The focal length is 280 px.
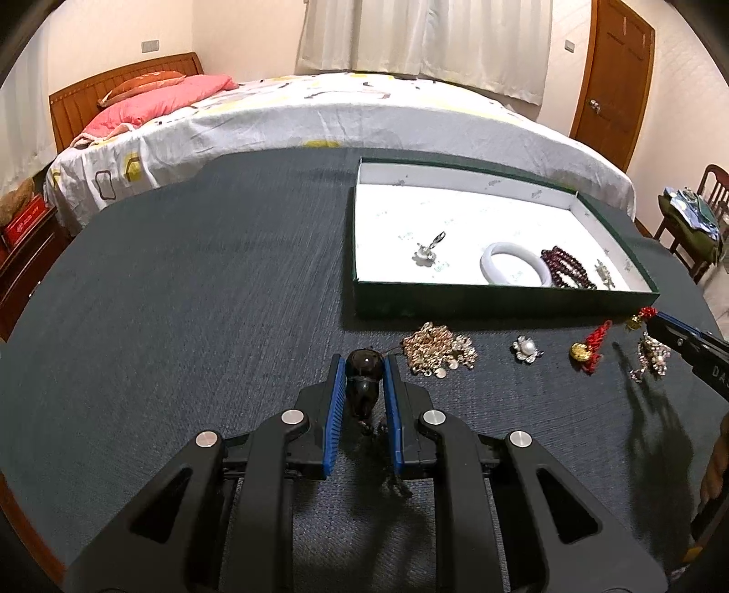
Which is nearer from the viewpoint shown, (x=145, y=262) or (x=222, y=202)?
(x=145, y=262)

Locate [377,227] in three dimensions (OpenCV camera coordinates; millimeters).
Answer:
(12, -63, 258)

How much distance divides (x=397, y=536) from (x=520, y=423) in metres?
0.10

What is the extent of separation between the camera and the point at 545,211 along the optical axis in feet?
1.03

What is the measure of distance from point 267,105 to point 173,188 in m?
0.31

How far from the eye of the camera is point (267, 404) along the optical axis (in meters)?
0.14

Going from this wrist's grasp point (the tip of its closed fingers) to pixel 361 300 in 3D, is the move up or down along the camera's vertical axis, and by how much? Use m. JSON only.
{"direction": "up", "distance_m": 0.031}

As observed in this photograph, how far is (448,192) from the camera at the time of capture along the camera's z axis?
1.047ft

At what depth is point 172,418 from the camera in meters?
0.13

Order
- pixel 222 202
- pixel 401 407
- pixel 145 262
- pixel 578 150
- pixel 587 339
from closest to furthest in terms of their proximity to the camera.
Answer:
pixel 401 407 < pixel 587 339 < pixel 145 262 < pixel 222 202 < pixel 578 150

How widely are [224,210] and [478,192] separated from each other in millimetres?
311

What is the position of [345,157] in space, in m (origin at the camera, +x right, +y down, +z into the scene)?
(-0.034, -0.235, 0.440)

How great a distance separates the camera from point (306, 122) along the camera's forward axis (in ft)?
1.59

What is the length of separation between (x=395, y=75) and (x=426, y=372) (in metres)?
1.89

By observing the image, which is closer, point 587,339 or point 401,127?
point 587,339

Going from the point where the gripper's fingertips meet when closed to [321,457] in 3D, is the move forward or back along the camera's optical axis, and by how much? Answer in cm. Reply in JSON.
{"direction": "back", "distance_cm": 6.9}

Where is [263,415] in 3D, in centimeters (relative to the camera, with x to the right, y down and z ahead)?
(-5.6, 6.6, 13.8)

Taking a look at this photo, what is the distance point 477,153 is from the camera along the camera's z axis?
0.48 meters

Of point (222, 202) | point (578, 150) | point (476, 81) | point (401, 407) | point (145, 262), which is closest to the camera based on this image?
point (401, 407)

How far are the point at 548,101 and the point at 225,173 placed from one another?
219.5 centimetres

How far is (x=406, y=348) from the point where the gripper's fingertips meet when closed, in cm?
4.7

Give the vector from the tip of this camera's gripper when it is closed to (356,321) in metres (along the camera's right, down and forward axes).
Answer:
(-0.005, -0.017, 0.055)

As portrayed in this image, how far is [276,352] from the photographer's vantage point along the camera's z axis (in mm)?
166

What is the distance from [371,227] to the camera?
0.26 metres

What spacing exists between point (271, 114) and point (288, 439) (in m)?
0.61

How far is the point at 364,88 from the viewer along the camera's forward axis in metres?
0.75

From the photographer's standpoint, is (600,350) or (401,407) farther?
(600,350)
